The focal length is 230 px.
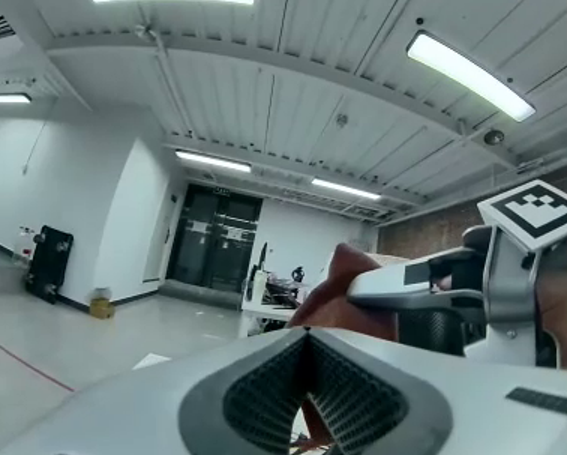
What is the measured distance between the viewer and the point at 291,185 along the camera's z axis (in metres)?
4.428

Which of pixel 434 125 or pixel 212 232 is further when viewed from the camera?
pixel 212 232

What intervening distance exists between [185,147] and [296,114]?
1986 millimetres

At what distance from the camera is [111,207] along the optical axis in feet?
8.253

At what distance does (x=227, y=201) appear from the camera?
490.5cm

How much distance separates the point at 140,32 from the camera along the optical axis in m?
1.243

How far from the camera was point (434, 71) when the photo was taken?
57.76 inches

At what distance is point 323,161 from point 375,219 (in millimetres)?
2288

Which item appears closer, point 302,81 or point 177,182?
point 302,81

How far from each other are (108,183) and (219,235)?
2.554 meters

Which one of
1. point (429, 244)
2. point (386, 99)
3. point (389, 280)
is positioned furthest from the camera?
point (429, 244)

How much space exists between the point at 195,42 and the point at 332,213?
4129 mm

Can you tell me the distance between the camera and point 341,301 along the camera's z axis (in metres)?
0.192

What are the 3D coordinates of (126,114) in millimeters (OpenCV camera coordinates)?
(-2237, -1552, 2670)

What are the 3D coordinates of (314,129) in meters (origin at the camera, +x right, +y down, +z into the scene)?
(0.389, -1.276, 2.778)

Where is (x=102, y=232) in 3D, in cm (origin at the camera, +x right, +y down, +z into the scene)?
(-224.1, 7.3, 243.7)

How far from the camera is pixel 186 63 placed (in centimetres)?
196.1

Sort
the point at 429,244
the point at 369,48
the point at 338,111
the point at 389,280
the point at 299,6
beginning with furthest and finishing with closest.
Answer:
the point at 429,244
the point at 338,111
the point at 369,48
the point at 299,6
the point at 389,280

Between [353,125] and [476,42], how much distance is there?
1.596 metres

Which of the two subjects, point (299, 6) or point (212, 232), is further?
point (212, 232)

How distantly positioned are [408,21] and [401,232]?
4189 millimetres

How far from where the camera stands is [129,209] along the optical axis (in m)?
2.937

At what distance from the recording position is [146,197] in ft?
10.906
